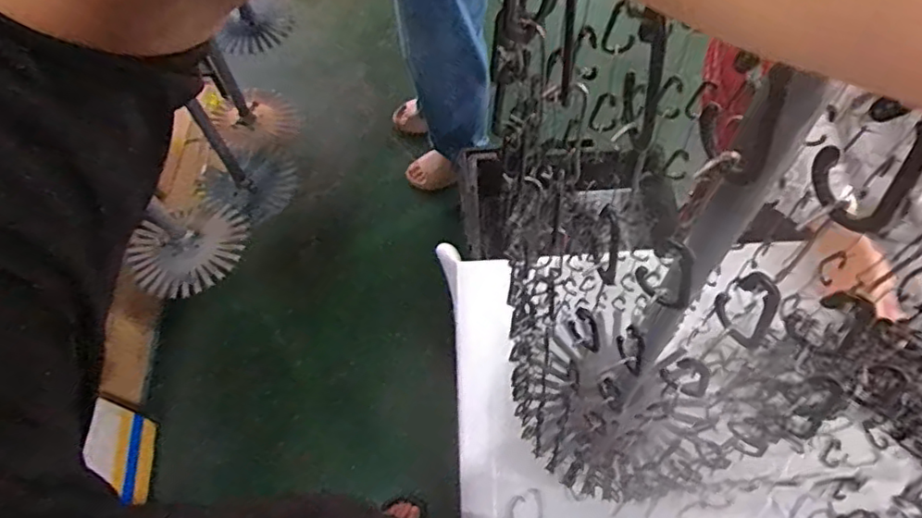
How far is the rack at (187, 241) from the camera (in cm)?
108.1
